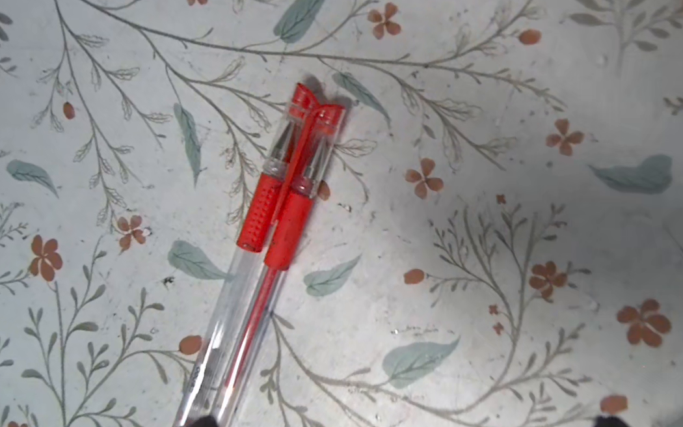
the spot at pixel 487,280 depth estimate (mm): 160
the spot at pixel 177,329 depth value (mm): 204
the spot at pixel 200,349 → the spot at pixel 101,174 length (mm): 87
the spot at pixel 200,349 distance to camera (mm): 199
the spot at pixel 204,268 distance to camera (mm): 200
